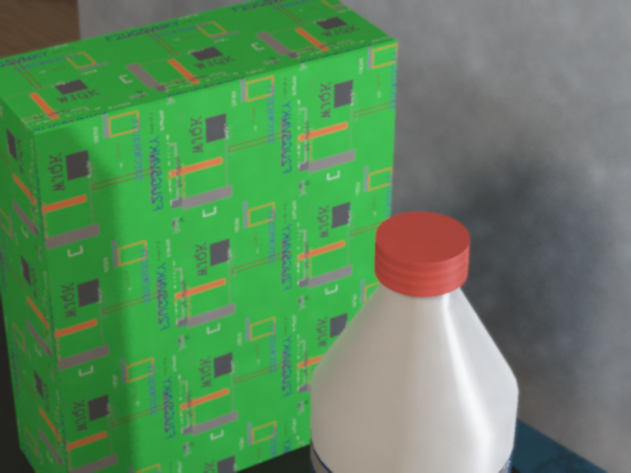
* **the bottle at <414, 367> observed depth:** 492 mm.
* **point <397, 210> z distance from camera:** 1421 mm.
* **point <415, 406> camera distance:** 493 mm.
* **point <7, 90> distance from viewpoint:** 580 mm.
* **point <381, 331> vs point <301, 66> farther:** Point <301, 66>.
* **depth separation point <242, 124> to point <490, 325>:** 791 mm.
